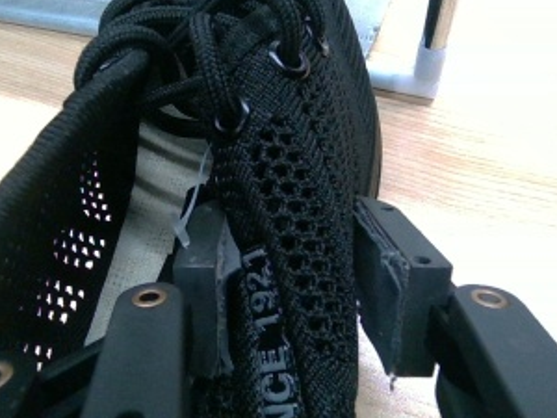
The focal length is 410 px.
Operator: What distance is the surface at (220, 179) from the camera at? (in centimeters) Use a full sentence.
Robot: The camera is separated from the surface at (220, 179) by 8.8 centimeters.
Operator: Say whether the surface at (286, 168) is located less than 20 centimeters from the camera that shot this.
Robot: Yes
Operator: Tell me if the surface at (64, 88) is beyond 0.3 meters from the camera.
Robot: No
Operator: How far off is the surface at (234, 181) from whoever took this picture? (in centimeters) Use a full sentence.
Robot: The depth of the surface at (234, 181) is 8.6 centimeters.
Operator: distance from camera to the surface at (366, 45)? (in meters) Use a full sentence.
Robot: Looking through the camera, the surface at (366, 45) is about 0.205 meters away.
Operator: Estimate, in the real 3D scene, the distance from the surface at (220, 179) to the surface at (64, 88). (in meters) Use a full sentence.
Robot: Taking depth into account, the surface at (220, 179) and the surface at (64, 88) are 0.182 meters apart.
